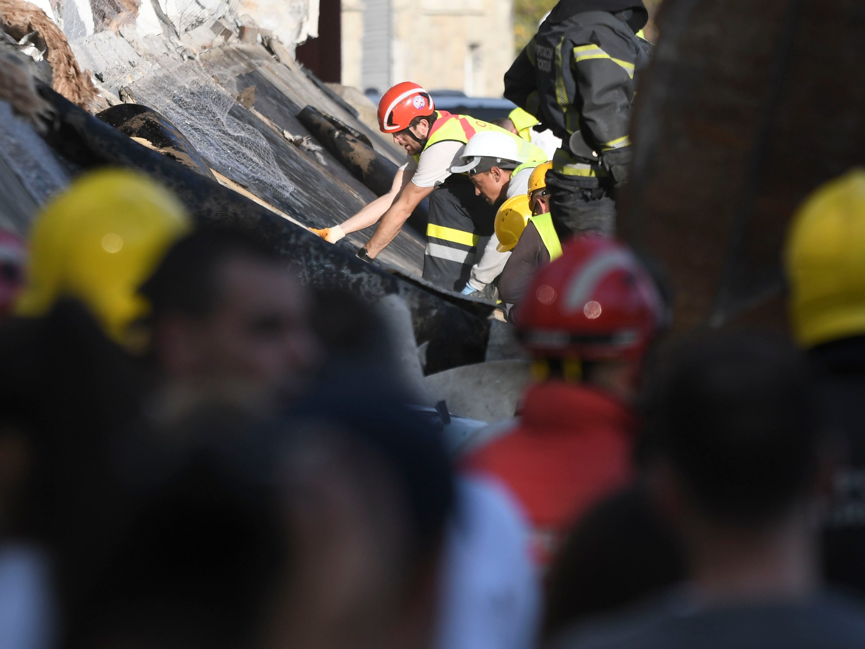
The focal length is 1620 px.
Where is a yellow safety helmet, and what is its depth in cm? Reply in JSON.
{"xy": [102, 247], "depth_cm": 259.6}
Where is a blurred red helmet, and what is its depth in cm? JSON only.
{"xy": [591, 303], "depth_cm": 267.6}
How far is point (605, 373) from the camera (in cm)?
265.2
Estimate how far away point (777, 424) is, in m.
2.185
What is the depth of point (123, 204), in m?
2.632
